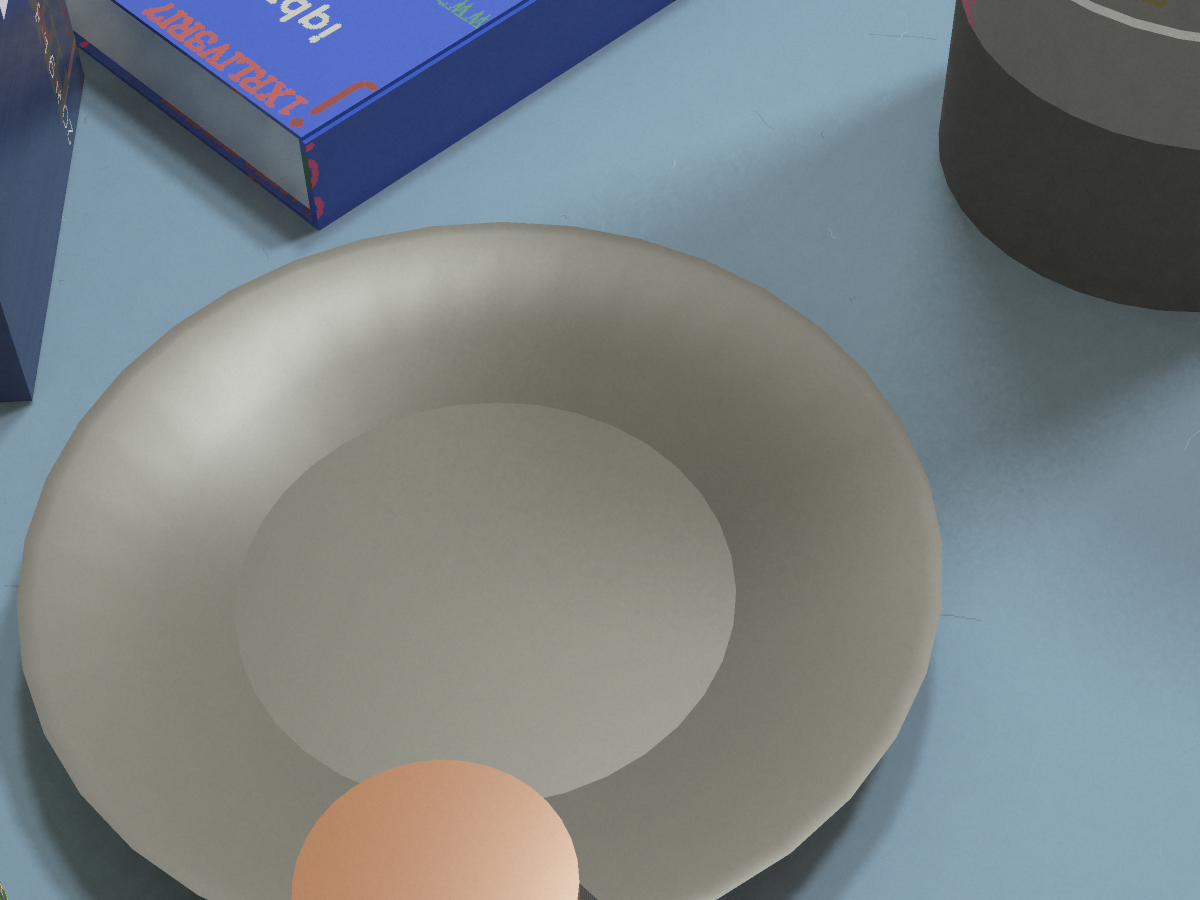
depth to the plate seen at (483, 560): 37 cm.
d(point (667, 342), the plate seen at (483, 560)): 5 cm.
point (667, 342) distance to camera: 39 cm.
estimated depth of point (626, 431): 39 cm.
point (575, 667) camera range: 35 cm.
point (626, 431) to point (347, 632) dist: 6 cm.
